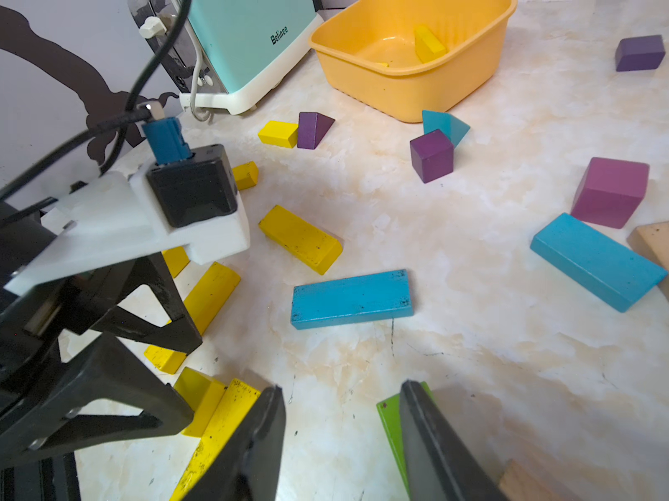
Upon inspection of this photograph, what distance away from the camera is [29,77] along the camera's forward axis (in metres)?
0.460

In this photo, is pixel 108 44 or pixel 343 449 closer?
pixel 343 449

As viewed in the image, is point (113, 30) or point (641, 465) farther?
point (113, 30)

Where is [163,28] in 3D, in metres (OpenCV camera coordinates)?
(-0.236, -0.287, 0.384)

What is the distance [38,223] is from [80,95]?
1.783ft

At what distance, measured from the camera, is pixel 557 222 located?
0.191 metres

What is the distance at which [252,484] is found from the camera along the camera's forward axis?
0.223 feet

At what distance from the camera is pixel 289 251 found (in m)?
0.260

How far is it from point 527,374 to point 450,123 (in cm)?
20.0

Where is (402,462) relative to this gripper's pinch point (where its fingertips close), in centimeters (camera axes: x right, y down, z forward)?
(3.0, 4.8, 4.1)

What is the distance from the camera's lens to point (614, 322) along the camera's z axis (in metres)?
0.164

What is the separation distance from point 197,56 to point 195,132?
12.7 centimetres

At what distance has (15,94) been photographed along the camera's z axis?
458 millimetres

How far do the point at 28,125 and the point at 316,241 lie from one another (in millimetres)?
586

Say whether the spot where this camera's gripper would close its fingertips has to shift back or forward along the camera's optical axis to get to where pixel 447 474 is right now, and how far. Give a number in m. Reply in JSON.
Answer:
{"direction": "back", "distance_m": 0.037}

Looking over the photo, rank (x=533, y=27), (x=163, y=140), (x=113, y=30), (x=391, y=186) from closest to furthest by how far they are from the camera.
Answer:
(x=163, y=140), (x=391, y=186), (x=533, y=27), (x=113, y=30)

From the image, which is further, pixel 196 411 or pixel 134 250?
pixel 196 411

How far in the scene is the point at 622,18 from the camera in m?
0.311

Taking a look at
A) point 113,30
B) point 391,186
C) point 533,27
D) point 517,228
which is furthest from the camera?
point 113,30

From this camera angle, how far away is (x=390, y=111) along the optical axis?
32.3 centimetres

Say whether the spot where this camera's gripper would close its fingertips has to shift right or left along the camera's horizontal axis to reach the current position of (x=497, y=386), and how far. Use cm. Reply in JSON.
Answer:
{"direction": "right", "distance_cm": 9.3}

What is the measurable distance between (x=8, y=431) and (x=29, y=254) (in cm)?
6.6

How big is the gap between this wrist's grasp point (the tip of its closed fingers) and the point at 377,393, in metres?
0.099

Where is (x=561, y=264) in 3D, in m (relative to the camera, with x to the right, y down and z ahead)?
(0.151, 0.008, 0.183)

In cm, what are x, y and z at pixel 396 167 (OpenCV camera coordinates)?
(6.5, -8.2, 29.3)

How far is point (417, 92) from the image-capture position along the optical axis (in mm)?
279

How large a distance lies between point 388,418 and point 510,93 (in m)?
0.329
